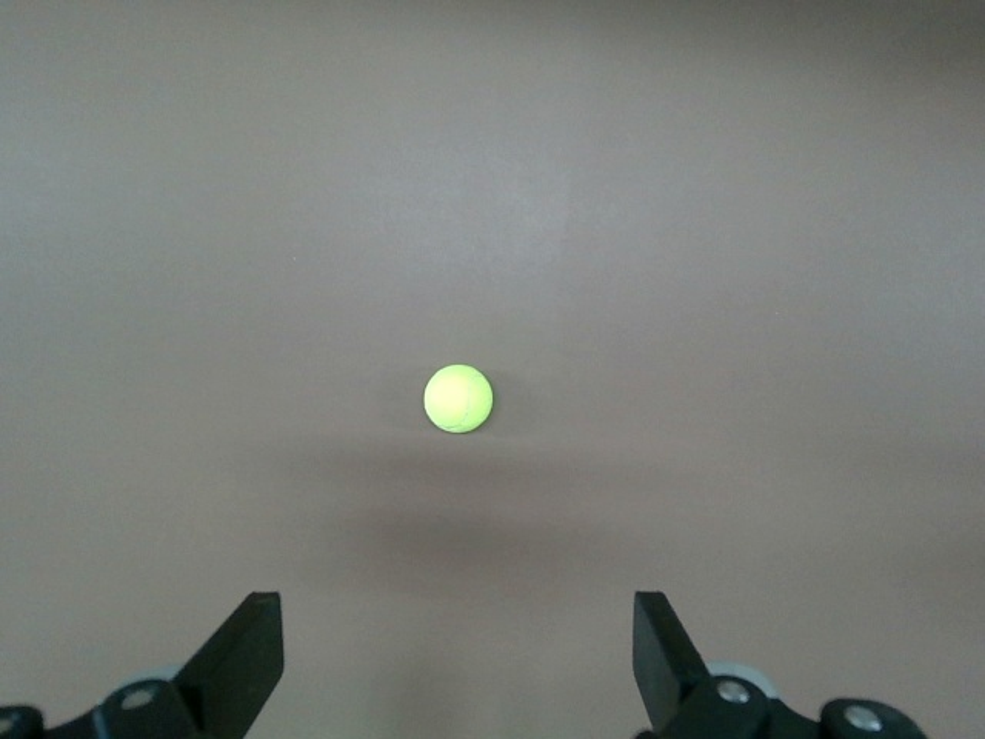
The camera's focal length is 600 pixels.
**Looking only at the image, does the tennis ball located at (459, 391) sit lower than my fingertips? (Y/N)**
N.

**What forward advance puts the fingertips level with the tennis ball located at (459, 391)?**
400mm.

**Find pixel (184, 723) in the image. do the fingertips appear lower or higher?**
Higher.

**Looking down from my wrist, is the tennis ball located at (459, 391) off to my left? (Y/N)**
Y.

